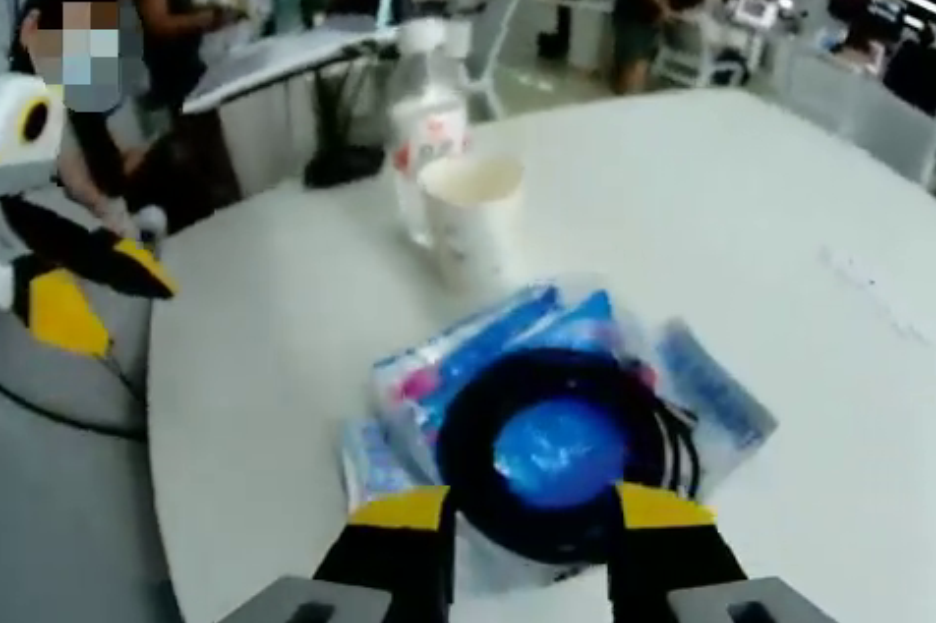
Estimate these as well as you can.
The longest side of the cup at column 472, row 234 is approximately 3.8 inches.
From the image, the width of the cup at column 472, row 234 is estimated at 2.3 inches.
